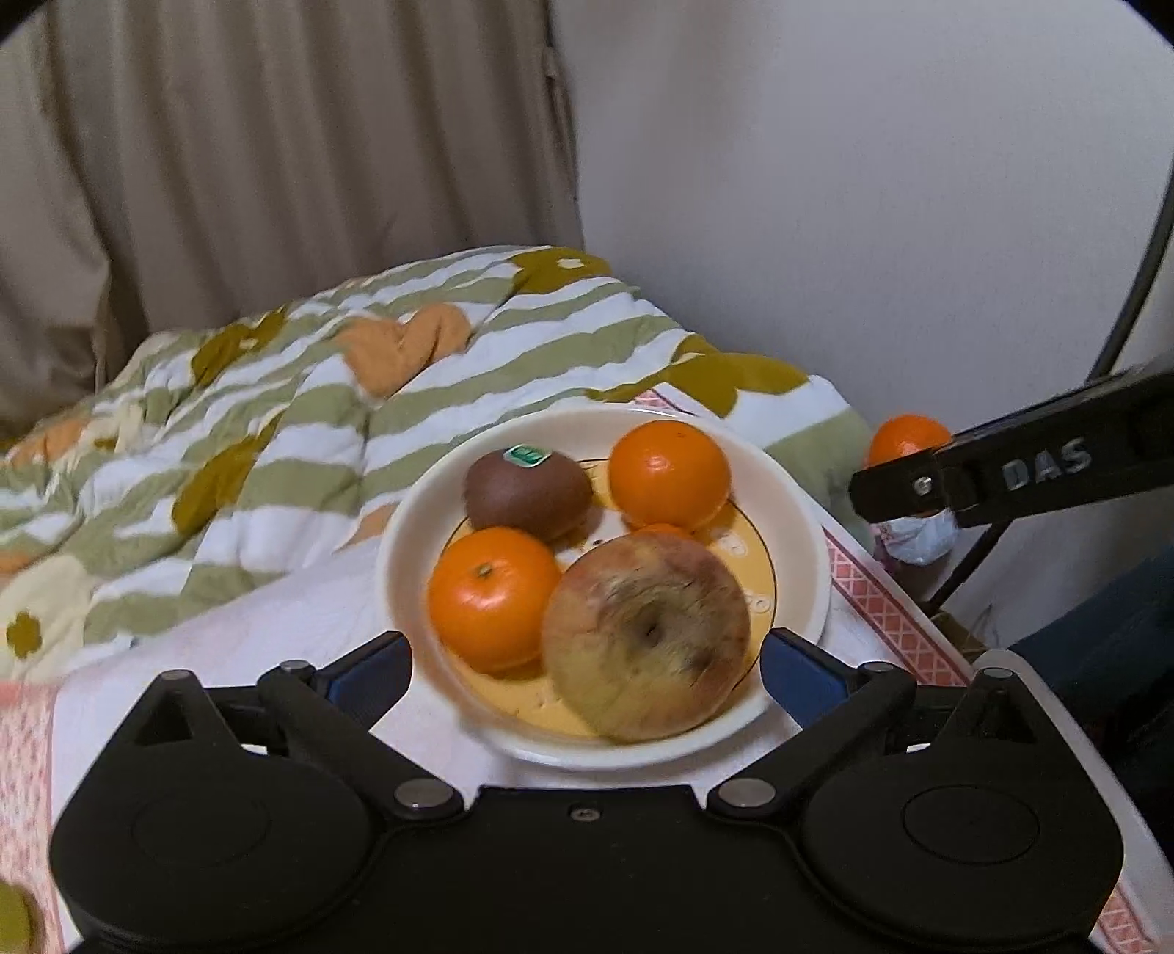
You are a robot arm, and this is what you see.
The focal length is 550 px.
dist the brownish apple at <646, 624> to the brown kiwi at <527, 488>: 10.5 centimeters
object width the brownish apple: 6.9 centimeters
closest between the brownish apple and the cream plate: the brownish apple
